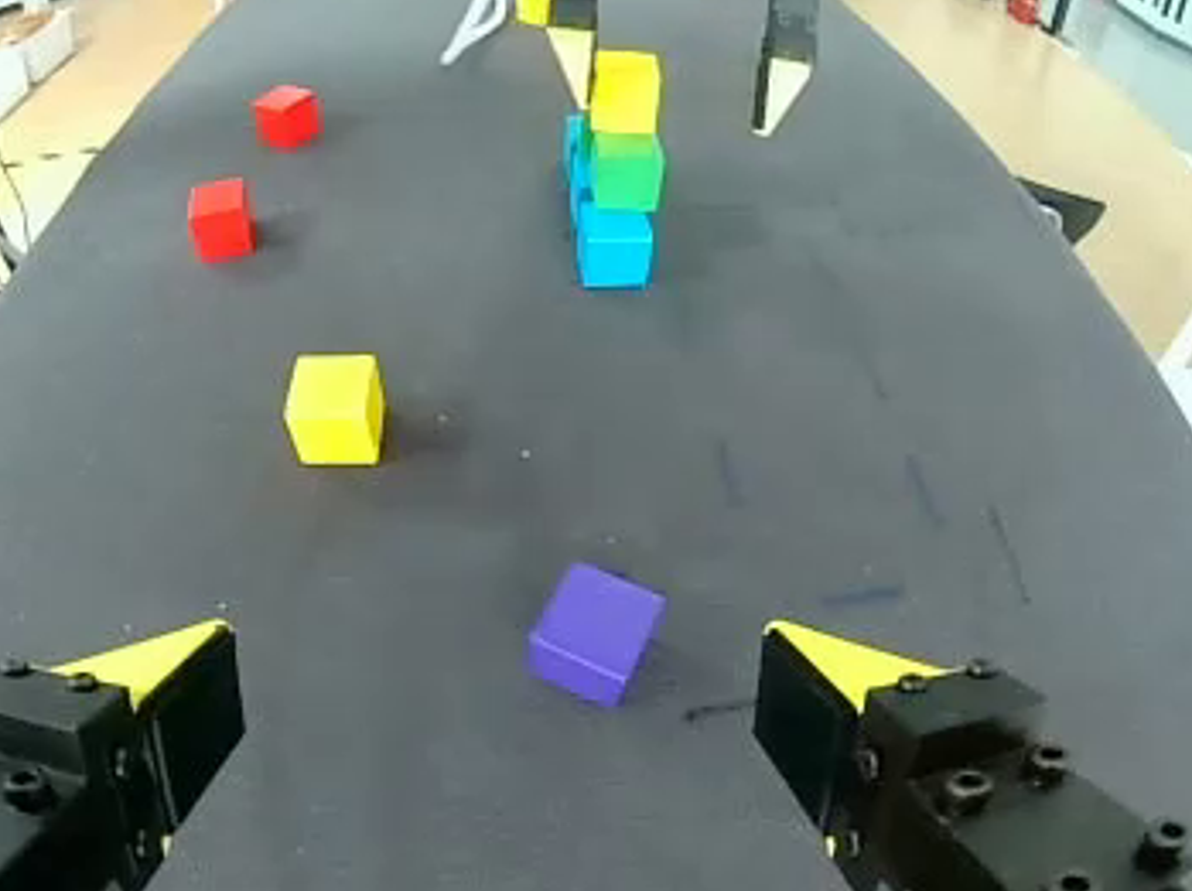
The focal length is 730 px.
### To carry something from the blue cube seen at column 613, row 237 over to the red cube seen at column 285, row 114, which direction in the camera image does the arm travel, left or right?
left

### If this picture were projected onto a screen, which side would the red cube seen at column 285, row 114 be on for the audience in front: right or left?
left

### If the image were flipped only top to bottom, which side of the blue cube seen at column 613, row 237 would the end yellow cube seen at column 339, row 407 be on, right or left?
left

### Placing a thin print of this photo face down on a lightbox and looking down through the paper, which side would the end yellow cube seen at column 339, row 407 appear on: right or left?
right

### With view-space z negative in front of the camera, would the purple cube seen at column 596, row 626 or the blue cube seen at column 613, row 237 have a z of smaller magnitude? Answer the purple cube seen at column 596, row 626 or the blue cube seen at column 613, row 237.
the purple cube

